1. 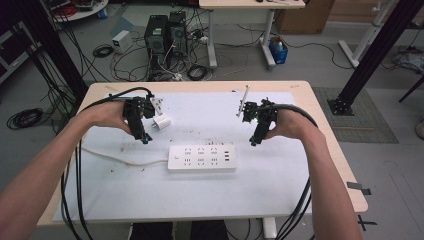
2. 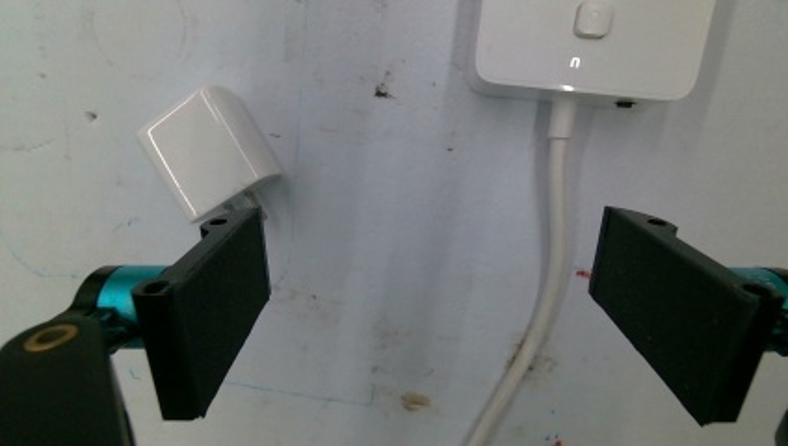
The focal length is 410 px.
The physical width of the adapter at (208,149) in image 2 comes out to 0.048 meters.
